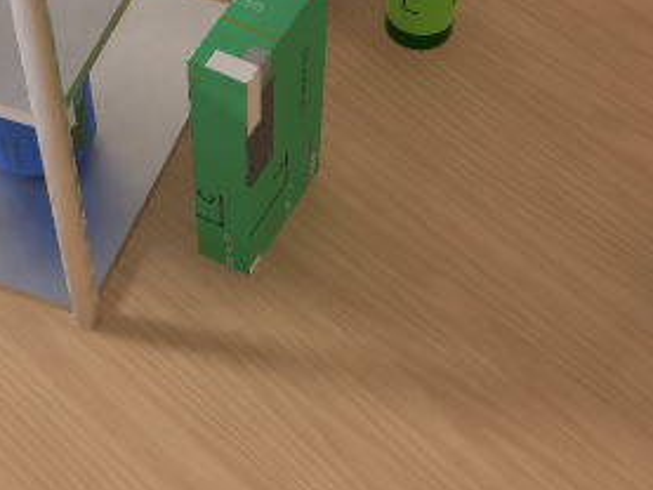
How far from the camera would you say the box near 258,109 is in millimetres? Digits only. 748
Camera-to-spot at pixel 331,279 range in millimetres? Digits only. 862
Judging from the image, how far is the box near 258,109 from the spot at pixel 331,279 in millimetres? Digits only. 151
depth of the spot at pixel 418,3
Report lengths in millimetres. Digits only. 936
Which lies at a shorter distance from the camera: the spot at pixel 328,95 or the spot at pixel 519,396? spot at pixel 519,396
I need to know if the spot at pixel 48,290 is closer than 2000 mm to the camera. Yes.
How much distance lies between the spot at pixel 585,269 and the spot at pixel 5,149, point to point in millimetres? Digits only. 360
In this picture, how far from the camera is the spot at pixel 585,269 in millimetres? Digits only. 873
